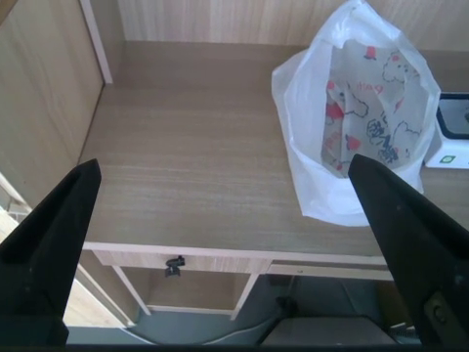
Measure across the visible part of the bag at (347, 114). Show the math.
Real size ≈ 21.4 cm
Endpoints: (283, 130), (440, 93)
Size in the image = √((440 - 283)² + (130 - 93)²) = 161 px
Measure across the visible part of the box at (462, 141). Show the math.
Real size ≈ 11.7 cm
Endpoints: (462, 93), (462, 168)
Size in the image = 168 - 93 = 75 px
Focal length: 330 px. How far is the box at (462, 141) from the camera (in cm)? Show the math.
Depth = focal length × real size / size in the image = 330 × 11.7 / 75 = 51.5 cm
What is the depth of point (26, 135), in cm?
35.9
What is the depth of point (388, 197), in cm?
10.4
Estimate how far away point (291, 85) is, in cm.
46.6
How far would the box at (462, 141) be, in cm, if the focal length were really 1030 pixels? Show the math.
Depth = focal length × real size / size in the image = 1030 × 11.7 / 75 = 160.7 cm
